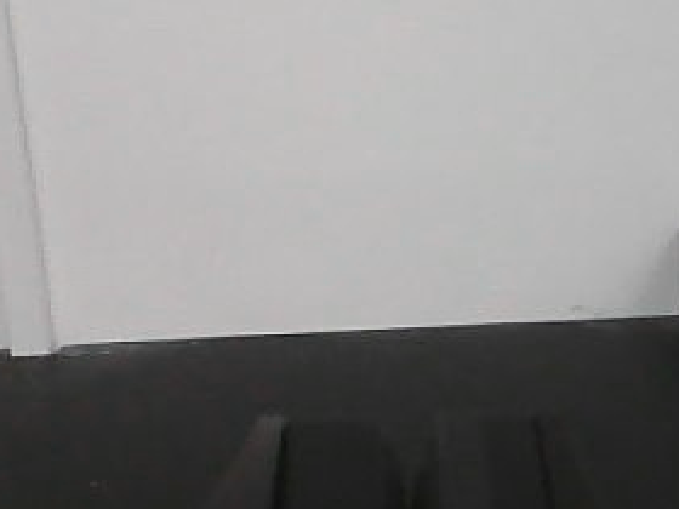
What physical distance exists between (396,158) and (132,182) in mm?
166

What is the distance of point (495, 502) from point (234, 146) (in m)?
0.66

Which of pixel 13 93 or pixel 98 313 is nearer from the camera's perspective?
pixel 13 93

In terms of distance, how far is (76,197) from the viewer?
761 mm

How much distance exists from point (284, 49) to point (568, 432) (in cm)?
28.3

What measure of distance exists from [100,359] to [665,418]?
1.149 feet

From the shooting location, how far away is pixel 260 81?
73.4cm

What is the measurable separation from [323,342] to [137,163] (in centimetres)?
16.3

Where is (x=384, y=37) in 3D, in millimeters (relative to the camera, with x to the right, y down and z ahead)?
(27, -132, 723)

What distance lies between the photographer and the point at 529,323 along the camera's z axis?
0.78 m

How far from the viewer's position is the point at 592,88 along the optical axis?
2.396 ft

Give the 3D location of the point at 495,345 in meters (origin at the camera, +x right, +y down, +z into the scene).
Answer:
(0.099, 0.058, 0.756)

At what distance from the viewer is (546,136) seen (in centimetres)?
74.1

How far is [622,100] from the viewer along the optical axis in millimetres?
732

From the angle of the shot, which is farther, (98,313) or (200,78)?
(98,313)

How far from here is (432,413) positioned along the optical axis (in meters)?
0.68

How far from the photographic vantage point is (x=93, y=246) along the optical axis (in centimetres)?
77.2

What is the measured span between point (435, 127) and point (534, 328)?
149mm

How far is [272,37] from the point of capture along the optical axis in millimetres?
725

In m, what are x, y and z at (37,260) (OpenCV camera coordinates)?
(-0.190, 0.003, 0.772)

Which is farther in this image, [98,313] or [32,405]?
[98,313]
